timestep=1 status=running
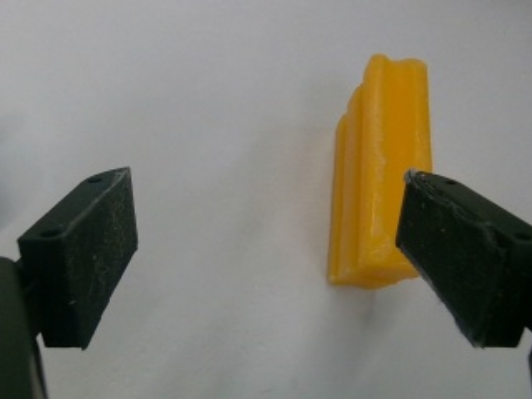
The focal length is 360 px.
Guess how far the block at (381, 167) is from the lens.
0.160 m.
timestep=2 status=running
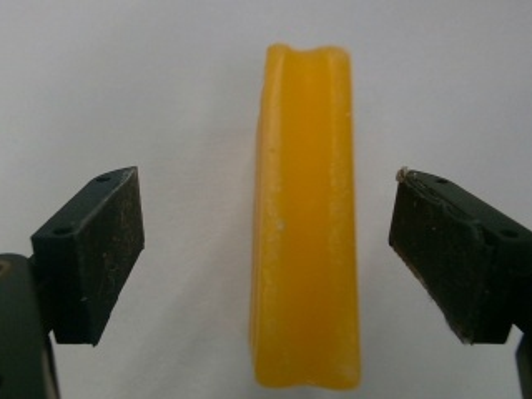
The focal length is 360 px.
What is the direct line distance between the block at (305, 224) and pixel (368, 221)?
0.084 m.
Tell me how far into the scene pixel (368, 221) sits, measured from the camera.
0.181 m.
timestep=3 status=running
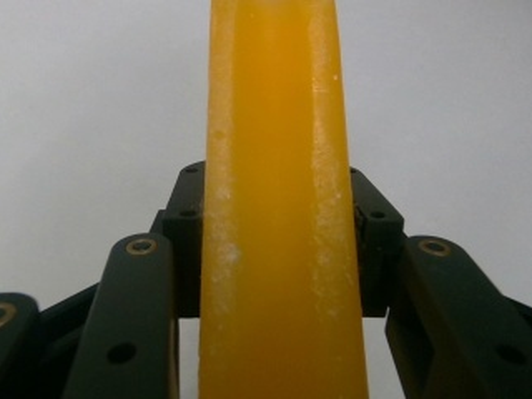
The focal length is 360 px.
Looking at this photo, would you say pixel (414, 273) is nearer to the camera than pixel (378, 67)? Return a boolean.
True
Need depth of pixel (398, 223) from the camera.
0.081 m.
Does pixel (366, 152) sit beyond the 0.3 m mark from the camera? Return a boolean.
False
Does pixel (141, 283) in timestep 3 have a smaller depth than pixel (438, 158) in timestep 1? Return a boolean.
True
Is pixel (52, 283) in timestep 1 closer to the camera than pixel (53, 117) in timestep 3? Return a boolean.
True
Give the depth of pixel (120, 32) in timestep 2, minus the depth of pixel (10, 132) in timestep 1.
-0.036 m.
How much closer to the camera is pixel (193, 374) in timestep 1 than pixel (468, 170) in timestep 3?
0.045 m.
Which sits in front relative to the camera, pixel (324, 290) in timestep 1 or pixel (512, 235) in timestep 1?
Pixel (512, 235) in timestep 1.
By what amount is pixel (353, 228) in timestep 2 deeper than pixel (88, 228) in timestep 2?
0.035 m.
